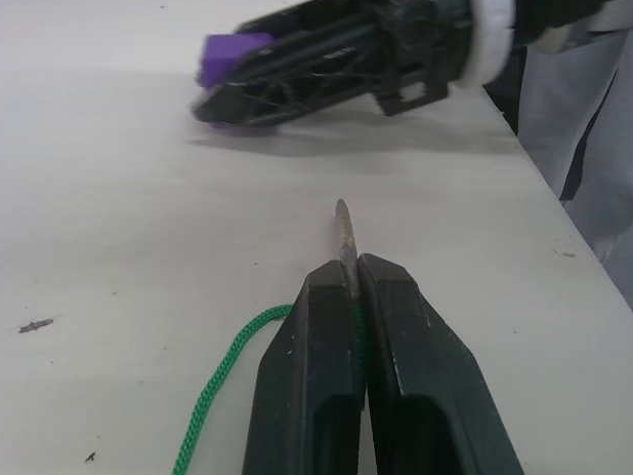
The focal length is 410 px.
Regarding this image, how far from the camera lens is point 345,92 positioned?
155mm

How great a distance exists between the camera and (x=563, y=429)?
95 mm

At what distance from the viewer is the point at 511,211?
0.499ft

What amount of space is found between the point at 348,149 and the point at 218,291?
0.279 ft

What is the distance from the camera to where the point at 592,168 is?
74.4 cm

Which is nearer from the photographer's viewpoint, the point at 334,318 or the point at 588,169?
the point at 334,318

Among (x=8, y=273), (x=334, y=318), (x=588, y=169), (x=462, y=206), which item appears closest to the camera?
(x=334, y=318)

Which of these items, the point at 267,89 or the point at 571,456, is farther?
the point at 267,89

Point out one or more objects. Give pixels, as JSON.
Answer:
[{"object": "lace", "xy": [214, 383]}]

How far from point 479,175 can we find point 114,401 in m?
0.149

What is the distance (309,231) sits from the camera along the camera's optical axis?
5.30 inches

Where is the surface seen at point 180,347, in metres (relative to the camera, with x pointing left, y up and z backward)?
(0.035, -0.028, -0.104)

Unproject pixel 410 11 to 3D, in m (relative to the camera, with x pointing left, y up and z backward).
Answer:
(-0.032, 0.076, -0.135)

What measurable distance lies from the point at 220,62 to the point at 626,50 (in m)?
0.739

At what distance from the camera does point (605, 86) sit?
27.53 inches

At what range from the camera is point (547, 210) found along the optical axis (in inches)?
6.07

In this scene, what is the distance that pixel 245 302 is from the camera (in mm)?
113
